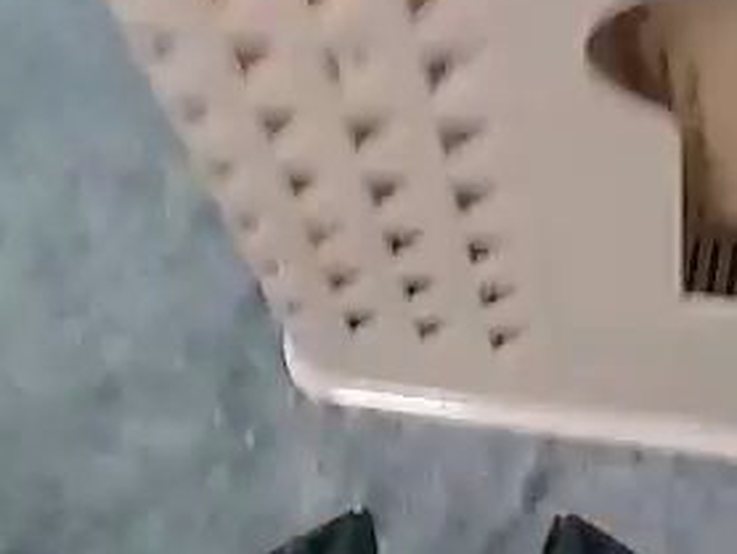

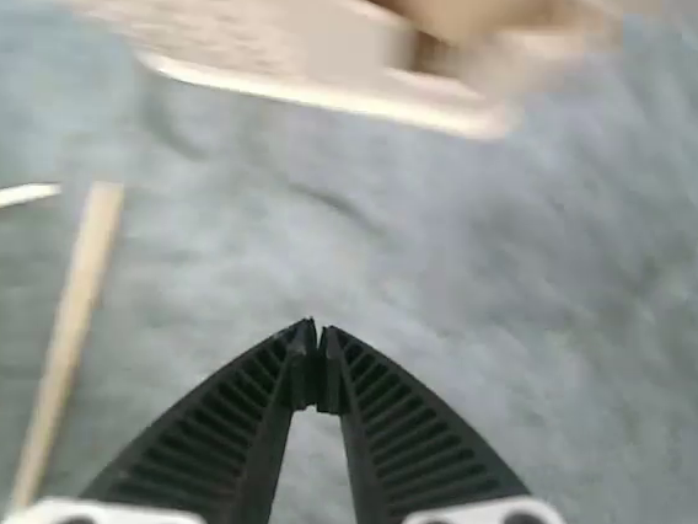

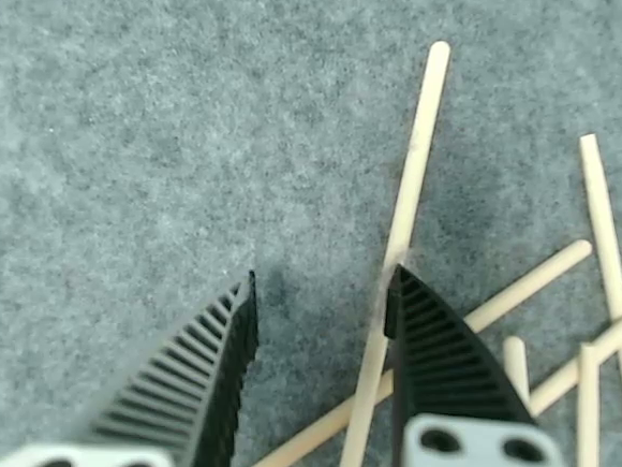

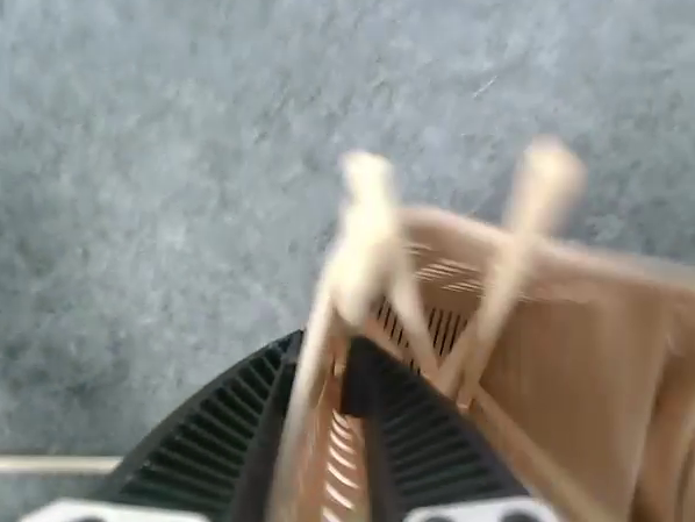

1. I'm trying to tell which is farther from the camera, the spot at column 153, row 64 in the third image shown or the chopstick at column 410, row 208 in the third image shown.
The chopstick at column 410, row 208 in the third image shown
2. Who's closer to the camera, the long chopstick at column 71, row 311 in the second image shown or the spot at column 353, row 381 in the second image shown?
The spot at column 353, row 381 in the second image shown
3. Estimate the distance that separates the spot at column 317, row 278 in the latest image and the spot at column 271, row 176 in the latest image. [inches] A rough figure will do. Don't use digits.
Two inches
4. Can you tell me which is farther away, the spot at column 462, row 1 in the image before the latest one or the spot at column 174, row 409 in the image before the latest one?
The spot at column 462, row 1 in the image before the latest one
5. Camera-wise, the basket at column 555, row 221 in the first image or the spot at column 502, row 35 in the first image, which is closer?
The spot at column 502, row 35 in the first image
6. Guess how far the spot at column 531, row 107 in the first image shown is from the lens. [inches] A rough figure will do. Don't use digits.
Seven inches
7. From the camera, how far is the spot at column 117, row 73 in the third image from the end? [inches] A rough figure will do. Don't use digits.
Nine inches
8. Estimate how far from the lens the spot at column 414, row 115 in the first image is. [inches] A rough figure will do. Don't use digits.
Eight inches
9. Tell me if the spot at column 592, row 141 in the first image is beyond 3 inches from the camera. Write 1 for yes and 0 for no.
1
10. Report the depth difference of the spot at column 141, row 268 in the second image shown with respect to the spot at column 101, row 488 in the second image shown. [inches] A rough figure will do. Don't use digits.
Six inches
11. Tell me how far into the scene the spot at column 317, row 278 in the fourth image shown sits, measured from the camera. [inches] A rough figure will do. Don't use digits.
Ten inches
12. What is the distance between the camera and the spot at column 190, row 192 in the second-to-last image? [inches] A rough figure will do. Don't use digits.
Five inches
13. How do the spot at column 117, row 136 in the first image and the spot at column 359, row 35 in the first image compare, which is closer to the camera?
The spot at column 359, row 35 in the first image
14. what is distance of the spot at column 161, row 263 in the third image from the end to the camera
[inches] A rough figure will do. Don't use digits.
Nine inches
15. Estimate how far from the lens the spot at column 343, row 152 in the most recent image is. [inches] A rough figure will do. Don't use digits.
Ten inches
